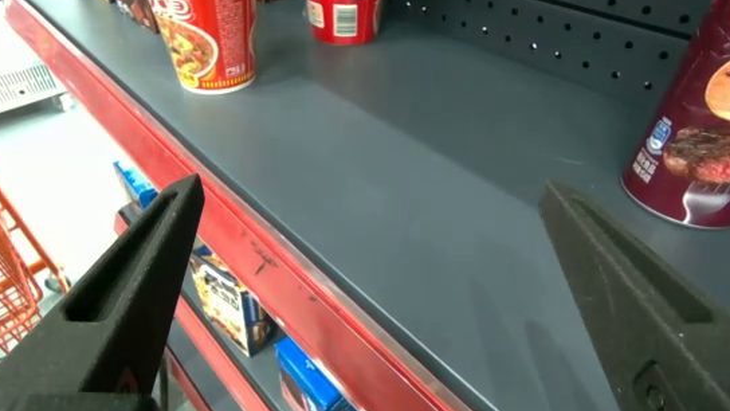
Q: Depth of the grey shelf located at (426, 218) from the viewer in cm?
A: 27.8 cm.
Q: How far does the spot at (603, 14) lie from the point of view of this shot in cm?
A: 36.0 cm.
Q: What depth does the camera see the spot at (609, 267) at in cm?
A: 9.2 cm.
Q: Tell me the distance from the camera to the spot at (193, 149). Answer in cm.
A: 31.9 cm.
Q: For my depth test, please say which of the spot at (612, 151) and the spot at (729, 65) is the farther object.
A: The spot at (612, 151).
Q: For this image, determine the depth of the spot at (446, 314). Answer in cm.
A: 22.9 cm.
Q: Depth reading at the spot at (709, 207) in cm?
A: 26.2 cm.
